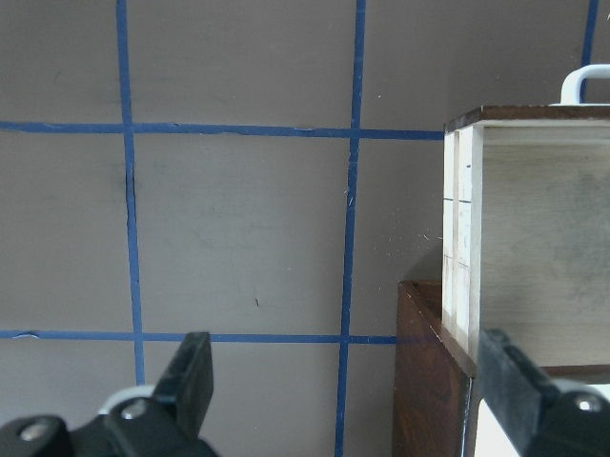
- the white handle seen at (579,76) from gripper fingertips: 29.5 cm
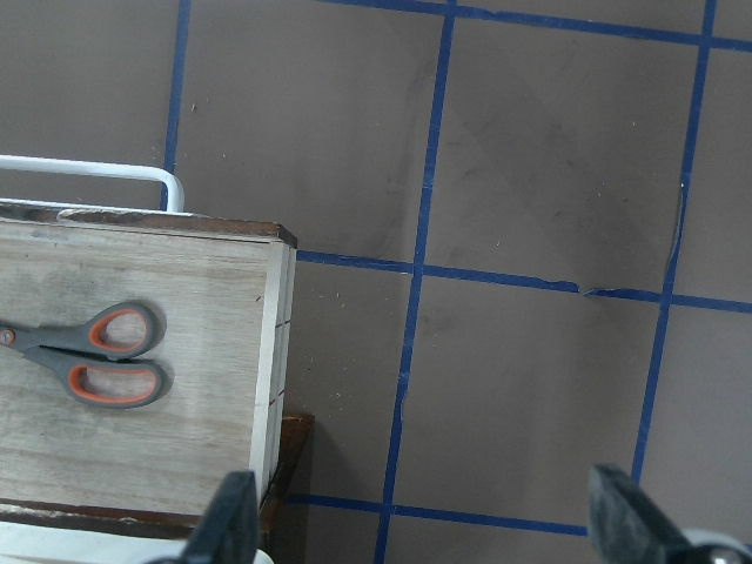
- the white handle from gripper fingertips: 36.8 cm
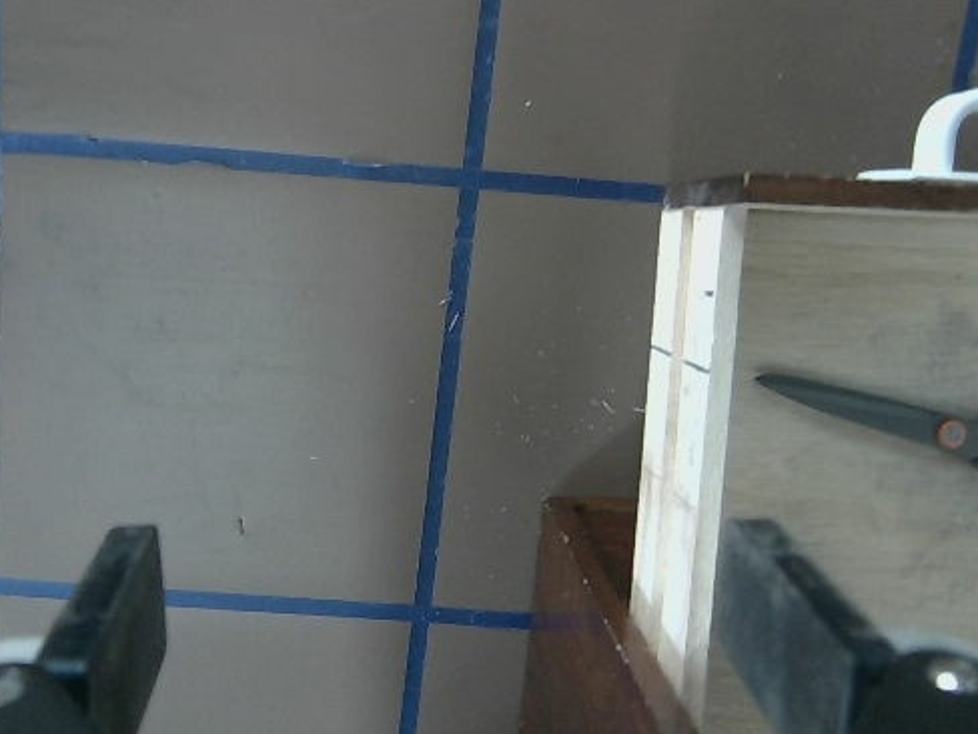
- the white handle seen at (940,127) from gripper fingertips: 26.8 cm
